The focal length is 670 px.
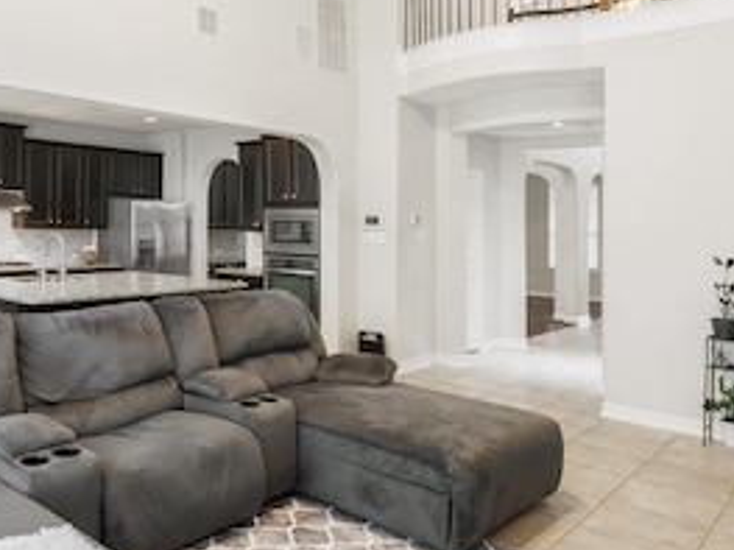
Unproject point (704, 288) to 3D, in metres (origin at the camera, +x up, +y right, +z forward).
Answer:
(-0.07, 2.14, 5.22)

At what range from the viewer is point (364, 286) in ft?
22.0

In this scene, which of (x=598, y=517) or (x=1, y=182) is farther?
(x=1, y=182)

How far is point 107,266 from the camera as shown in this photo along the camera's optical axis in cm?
783

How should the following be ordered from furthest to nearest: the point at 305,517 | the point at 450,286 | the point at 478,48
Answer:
the point at 450,286
the point at 478,48
the point at 305,517

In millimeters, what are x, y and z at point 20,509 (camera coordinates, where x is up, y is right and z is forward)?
(-767, -1135, 2019)

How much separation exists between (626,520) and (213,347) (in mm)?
2184

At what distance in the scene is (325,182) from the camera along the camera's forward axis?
21.2 ft

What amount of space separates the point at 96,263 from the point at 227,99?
3444mm

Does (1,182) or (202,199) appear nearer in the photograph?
(1,182)

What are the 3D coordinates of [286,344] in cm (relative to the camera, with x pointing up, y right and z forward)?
(-42, -54, 410)

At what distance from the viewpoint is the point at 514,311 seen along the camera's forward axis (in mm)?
8268

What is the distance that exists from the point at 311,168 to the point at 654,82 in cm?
298

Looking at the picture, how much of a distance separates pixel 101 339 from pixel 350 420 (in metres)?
1.28

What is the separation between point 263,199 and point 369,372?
353 cm

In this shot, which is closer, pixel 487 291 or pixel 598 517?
pixel 598 517

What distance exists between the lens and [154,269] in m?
7.91

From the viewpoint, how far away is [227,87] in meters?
5.23

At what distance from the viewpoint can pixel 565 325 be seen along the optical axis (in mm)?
10548

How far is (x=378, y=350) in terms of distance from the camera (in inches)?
259

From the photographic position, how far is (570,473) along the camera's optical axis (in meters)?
4.32

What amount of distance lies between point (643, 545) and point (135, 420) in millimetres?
2360

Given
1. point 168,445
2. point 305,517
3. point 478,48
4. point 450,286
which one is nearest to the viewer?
point 168,445
